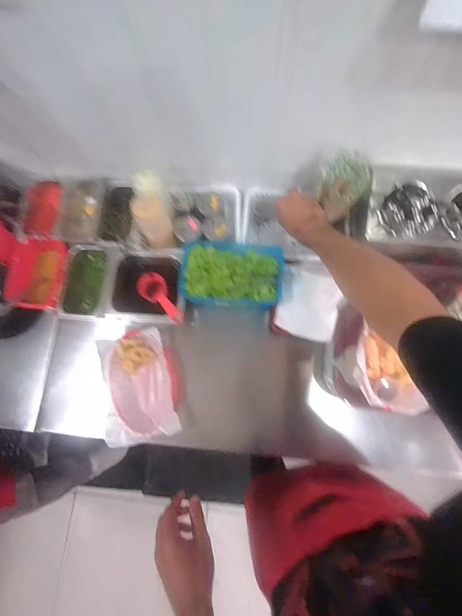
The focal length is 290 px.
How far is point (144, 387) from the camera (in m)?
0.614
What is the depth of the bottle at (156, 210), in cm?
62.7
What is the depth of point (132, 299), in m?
0.640
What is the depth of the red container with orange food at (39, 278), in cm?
67.0
